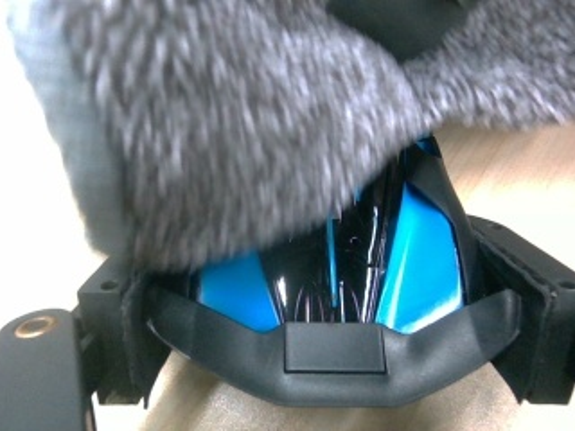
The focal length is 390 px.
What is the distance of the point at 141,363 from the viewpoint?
0.218ft

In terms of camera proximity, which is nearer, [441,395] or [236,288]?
[236,288]

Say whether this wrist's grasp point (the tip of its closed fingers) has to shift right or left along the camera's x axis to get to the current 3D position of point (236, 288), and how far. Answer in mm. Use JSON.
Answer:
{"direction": "left", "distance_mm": 17}

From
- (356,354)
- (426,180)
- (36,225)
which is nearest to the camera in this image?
(356,354)

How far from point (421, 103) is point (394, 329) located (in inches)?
1.97

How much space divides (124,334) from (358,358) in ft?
0.122

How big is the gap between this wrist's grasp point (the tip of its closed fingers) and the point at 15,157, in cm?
10.2

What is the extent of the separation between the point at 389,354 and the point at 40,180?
0.117 m

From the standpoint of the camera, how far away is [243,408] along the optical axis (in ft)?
0.297

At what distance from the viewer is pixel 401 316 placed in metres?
0.069

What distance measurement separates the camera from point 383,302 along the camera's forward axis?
70mm

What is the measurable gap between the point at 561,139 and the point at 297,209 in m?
0.115

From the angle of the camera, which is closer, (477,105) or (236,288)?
(236,288)

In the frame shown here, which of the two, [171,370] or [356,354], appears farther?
[171,370]

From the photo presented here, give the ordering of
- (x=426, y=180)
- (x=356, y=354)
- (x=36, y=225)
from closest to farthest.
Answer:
(x=356, y=354) → (x=426, y=180) → (x=36, y=225)

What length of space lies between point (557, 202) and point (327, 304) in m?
0.094

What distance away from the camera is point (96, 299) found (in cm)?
6.0

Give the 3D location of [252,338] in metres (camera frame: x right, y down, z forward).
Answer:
(-0.006, 0.020, 0.062)

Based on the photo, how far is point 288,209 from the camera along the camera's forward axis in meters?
0.070

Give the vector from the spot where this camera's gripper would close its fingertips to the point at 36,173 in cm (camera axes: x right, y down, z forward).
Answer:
(-8.8, -2.1, 0.9)

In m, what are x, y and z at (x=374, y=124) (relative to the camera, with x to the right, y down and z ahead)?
(0.017, -0.018, 0.077)

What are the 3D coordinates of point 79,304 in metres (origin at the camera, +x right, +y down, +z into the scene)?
(-0.033, 0.014, 0.060)

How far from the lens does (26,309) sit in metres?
0.101

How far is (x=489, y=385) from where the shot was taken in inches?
3.72

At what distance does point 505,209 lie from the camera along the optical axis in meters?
0.120

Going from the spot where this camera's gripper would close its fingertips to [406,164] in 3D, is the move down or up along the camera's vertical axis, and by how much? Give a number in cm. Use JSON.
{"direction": "up", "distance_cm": 1.9}
